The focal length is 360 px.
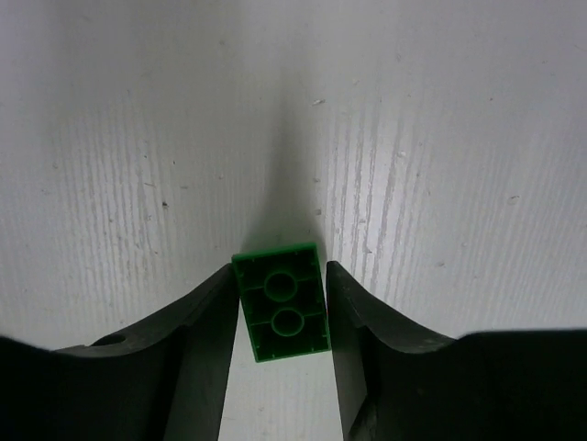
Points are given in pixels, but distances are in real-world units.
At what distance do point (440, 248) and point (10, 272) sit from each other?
18.6 cm

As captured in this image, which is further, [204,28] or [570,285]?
[570,285]

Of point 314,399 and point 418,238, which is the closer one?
point 418,238

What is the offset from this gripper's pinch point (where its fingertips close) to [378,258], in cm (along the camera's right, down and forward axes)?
(4.2, -0.4, 1.1)

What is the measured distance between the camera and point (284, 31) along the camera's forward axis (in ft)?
0.42

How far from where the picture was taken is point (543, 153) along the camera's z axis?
0.491ft

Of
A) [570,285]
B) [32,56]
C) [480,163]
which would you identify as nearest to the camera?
[32,56]

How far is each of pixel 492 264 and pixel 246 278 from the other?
11.2 centimetres

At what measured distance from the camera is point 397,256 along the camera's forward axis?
161 mm

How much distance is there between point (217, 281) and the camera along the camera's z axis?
0.12m

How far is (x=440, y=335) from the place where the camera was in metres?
0.07

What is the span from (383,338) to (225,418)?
0.15 m

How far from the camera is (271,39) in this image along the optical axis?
0.13 metres

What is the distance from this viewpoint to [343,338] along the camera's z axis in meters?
0.10

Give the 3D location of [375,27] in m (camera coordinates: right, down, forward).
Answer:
(0.029, -0.071, 0.131)

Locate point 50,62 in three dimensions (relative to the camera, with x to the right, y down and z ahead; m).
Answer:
(-0.087, -0.057, 0.128)

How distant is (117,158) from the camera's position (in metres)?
0.14

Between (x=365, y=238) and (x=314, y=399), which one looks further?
(x=314, y=399)

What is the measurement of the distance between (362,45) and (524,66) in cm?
6.4

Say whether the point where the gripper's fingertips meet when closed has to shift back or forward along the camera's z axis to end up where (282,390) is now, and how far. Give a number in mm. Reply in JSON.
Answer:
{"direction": "forward", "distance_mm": 31}

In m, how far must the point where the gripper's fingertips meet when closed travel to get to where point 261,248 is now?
0.01

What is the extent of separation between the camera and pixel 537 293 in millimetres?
171

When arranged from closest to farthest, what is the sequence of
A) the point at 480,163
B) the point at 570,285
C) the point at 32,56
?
1. the point at 32,56
2. the point at 480,163
3. the point at 570,285

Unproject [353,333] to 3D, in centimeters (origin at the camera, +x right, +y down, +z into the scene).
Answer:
(1.4, 2.5, 8.4)

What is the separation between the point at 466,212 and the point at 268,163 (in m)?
0.09

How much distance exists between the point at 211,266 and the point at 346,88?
0.09m

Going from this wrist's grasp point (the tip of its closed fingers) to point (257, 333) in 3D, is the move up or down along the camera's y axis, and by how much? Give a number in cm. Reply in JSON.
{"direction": "down", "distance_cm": 2.6}
